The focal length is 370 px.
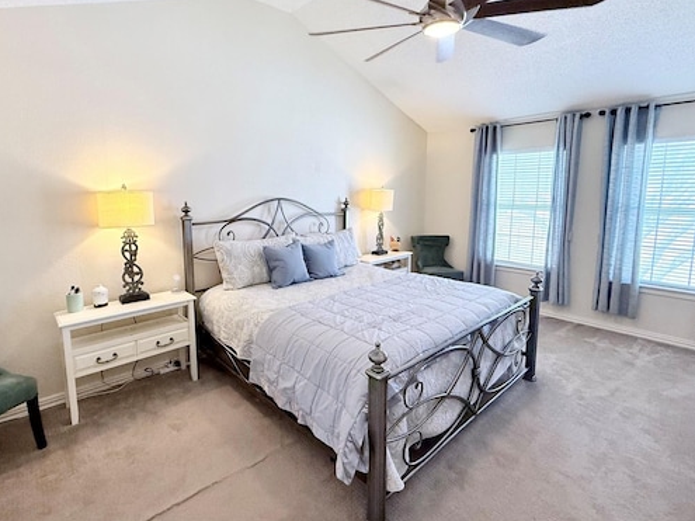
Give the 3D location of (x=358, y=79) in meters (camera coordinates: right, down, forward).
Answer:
(0.12, -2.21, 4.39)

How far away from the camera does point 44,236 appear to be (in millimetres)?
2429

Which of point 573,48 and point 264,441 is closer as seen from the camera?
point 264,441

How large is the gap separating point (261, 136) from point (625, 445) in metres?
3.58

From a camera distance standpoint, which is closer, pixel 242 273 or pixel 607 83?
pixel 242 273

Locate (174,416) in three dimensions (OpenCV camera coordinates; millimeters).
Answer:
(-1180, 1043, 2525)

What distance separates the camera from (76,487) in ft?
6.25

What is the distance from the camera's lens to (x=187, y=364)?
125 inches

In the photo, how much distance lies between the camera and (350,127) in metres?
4.37

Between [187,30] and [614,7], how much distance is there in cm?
329

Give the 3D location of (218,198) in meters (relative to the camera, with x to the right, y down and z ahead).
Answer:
(-1.21, -0.58, 3.32)

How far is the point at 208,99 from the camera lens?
10.2 feet

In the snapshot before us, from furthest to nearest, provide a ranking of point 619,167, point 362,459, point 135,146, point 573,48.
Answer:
1. point 619,167
2. point 573,48
3. point 135,146
4. point 362,459

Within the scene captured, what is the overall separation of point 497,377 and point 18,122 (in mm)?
3653

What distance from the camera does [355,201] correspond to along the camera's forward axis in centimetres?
463

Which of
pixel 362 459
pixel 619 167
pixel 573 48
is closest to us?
pixel 362 459

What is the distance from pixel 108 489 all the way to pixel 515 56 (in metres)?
4.46

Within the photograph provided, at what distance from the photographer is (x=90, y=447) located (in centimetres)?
220

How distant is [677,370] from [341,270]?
294cm

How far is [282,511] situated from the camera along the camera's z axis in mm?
1835

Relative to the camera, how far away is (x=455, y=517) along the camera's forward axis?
1.86 m

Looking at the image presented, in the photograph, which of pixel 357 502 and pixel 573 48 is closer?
pixel 357 502

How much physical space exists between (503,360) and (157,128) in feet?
10.4
